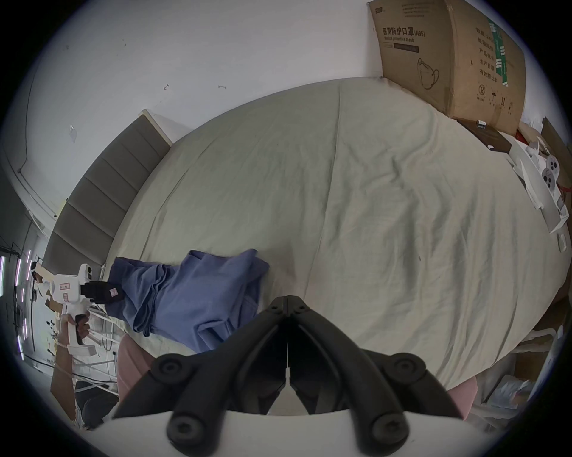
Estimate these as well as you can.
<question>Identify whichever of pixel (246, 221) and pixel (316, 317) lies farther from the camera. Format: JSON</question>
<answer>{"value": "pixel (246, 221)"}</answer>
<question>Estimate, in the real 3D scene, the distance from pixel (425, 280) to pixel (246, 221). (in mm) Format: JSON</question>
<answer>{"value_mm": 285}</answer>
<question>Compared with pixel (268, 146), is pixel (309, 167) farther from the camera? Format: JSON</question>
<answer>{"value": false}</answer>
